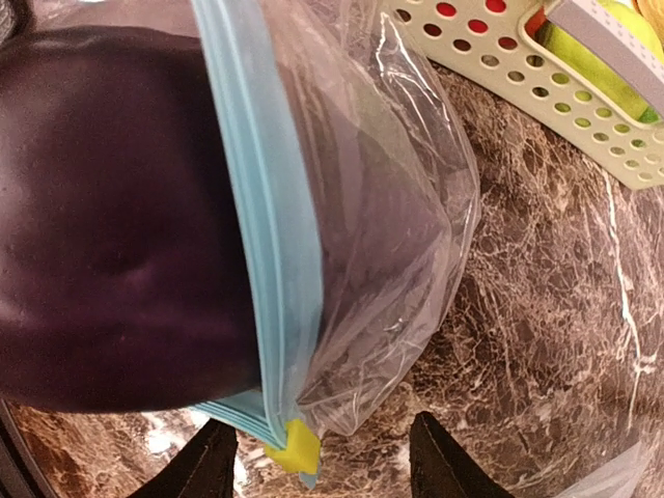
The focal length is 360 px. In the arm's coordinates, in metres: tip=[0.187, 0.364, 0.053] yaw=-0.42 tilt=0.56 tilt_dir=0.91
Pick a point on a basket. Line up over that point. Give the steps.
Basket: pixel (478, 38)
Going straight down, the gripper lands at: (308, 390)
Error right in the image: about 0.067 m
Error up in the image: about 0.142 m
Image right, in the arm's axes = (cos(yaw), sin(yaw)) = (cos(-0.42), sin(-0.42)) = (0.913, -0.408)
Image up, in the arm's axes = (-sin(yaw), cos(yaw)) = (0.408, 0.913)
Move = error right * image right + error up * image up = 0.067 * (0.913, -0.408) + 0.142 * (0.408, 0.913) = (0.119, 0.102) m
Target = tip + move = (0.187, 0.364) + (0.119, 0.102) = (0.306, 0.466) m
Length of the move = sqrt(0.119^2 + 0.102^2) = 0.157 m
Lined up before moving (within 0.02 m)? 0.157 >= 0.02, so no
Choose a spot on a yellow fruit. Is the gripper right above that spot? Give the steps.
Yellow fruit: pixel (614, 90)
Going straight down, the gripper lands at: (308, 390)
Error right in the image: about 0.128 m
Error up in the image: about 0.122 m
Image right, in the arm's axes = (cos(yaw), sin(yaw)) = (cos(-0.42), sin(-0.42)) = (0.913, -0.408)
Image up, in the arm's axes = (-sin(yaw), cos(yaw)) = (0.408, 0.913)
Move = error right * image right + error up * image up = 0.128 * (0.913, -0.408) + 0.122 * (0.408, 0.913) = (0.167, 0.059) m
Target = tip + move = (0.187, 0.364) + (0.167, 0.059) = (0.354, 0.423) m
Length of the move = sqrt(0.167^2 + 0.059^2) = 0.177 m
Lined up (within 0.02 m)? 0.177 >= 0.02, so no
